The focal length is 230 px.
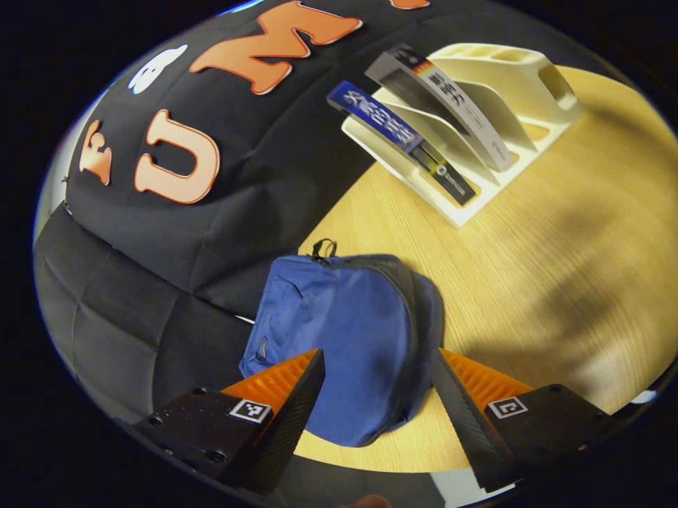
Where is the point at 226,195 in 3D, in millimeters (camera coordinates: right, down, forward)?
(-362, -208, 635)

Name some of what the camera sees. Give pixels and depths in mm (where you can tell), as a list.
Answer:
- tabletop (590, 268)
- closed blue schoolbag (342, 339): 249 mm
- table (554, 246): 156 mm
- bookshelf (512, 83)

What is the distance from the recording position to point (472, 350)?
0.616ft

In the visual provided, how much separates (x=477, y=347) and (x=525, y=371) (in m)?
0.064

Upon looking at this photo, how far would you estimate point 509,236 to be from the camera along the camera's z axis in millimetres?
209

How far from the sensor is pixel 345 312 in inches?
10.67

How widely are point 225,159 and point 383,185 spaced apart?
0.450m

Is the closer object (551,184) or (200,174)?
(551,184)

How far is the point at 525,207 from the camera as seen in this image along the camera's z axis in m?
0.201

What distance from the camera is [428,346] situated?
0.644ft

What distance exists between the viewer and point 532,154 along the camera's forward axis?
19.6cm

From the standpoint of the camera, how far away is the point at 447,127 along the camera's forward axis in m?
0.194

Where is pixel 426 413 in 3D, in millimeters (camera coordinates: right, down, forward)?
(88, 201, 177)

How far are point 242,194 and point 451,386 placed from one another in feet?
2.391

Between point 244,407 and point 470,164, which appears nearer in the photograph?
point 244,407

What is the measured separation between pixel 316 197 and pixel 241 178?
0.825 feet

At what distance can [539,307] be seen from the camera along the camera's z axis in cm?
14.8

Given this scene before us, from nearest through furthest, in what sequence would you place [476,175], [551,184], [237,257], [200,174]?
1. [551,184]
2. [476,175]
3. [200,174]
4. [237,257]
